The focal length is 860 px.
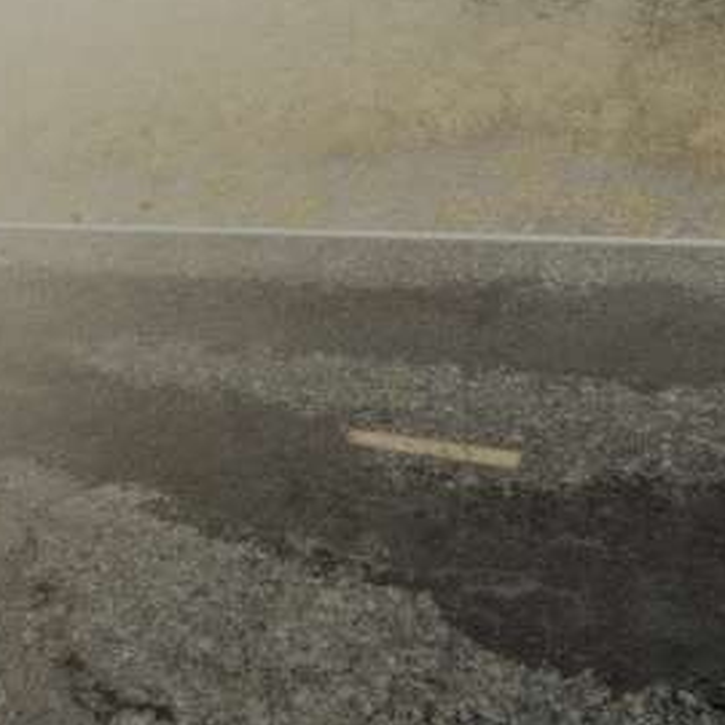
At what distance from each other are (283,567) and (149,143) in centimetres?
1029

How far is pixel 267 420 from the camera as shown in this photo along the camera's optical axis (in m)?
8.12

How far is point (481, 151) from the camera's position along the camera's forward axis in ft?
40.8

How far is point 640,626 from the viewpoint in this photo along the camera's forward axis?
610cm

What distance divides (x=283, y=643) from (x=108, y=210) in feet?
28.3

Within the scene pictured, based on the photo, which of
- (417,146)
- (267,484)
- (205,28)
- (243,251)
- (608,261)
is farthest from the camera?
(205,28)

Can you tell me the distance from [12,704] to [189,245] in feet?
21.5

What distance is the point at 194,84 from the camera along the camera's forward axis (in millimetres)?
16042

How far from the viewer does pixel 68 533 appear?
7329mm

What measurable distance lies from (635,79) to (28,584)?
36.8 feet

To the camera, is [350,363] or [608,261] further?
[608,261]

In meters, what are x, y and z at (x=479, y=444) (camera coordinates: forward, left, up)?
(7.55, -0.91, -0.67)

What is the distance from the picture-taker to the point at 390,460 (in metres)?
7.52

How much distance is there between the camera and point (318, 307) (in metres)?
9.54

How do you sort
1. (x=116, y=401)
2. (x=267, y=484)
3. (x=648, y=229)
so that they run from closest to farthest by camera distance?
(x=267, y=484) → (x=116, y=401) → (x=648, y=229)

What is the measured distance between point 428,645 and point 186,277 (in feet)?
19.4

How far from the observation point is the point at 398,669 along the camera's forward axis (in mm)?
6040

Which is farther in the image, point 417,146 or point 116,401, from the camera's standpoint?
point 417,146

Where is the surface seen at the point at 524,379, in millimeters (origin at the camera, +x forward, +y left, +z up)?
(8128, -1388, -138)

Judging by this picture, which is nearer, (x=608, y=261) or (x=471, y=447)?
(x=471, y=447)

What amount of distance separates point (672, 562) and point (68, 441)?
5371 mm

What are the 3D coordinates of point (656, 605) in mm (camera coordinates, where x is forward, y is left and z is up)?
(6208, -1880, -1598)

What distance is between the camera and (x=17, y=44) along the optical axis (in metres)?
21.4
